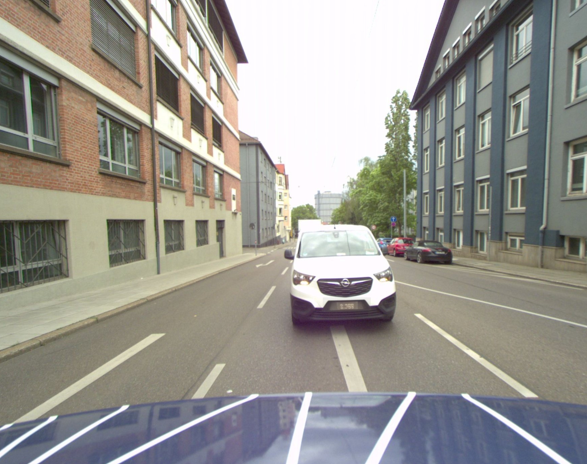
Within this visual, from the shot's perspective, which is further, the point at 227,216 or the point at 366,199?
the point at 366,199

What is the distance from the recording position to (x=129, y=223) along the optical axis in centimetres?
1135

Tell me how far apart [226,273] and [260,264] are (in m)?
4.79

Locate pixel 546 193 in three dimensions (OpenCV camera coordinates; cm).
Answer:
(1109, -170, 1283)

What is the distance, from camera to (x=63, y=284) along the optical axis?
843cm

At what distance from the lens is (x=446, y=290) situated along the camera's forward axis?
8.93 meters

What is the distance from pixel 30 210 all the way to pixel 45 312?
7.83 feet

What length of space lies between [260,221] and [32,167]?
33.1 m

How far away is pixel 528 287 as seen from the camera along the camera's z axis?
31.8ft

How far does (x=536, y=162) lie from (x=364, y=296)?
45.9 feet

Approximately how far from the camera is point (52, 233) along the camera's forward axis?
27.6 ft

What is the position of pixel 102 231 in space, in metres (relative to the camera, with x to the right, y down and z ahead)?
(-5.91, -0.01, 9.85)

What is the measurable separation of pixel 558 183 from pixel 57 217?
58.1ft

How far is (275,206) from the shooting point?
5649 centimetres

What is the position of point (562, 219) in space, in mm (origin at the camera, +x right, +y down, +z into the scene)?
(11191, -529, 12085)

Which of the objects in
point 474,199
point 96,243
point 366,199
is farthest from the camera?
point 366,199

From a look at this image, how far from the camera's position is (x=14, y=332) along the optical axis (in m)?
5.80

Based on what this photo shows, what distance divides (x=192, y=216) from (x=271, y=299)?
34.4 feet

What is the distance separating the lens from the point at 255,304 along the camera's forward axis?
25.7 feet

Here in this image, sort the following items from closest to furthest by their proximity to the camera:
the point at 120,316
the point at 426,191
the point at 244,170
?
the point at 120,316 → the point at 426,191 → the point at 244,170

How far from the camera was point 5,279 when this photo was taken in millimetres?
7004

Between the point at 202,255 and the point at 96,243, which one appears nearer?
the point at 96,243

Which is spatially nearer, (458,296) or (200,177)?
(458,296)
